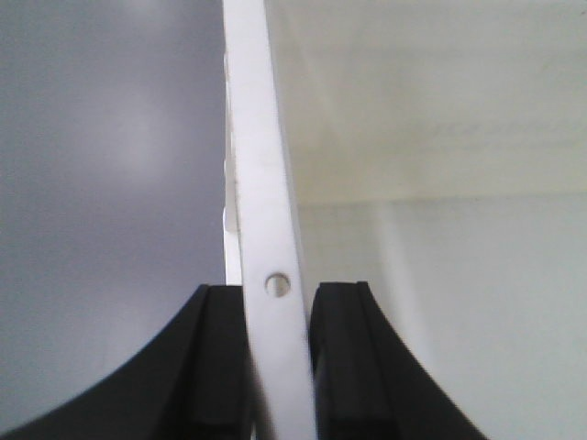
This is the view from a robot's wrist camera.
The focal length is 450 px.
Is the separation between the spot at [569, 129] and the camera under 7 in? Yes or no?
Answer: no
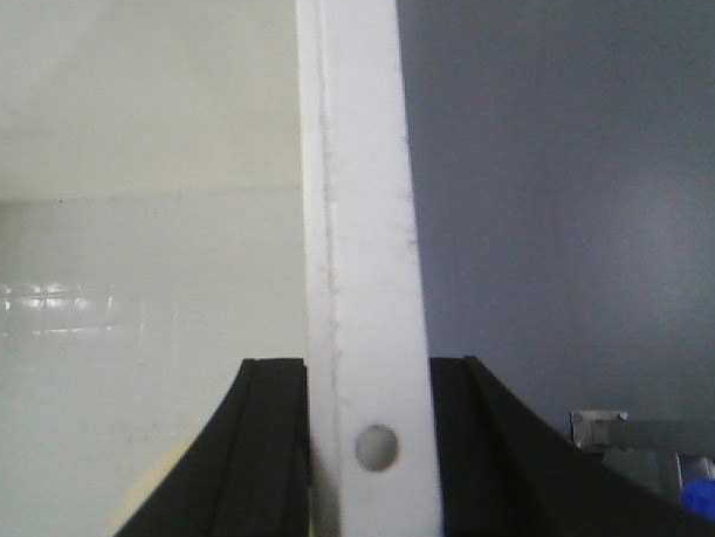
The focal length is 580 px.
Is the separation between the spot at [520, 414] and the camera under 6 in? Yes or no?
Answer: yes
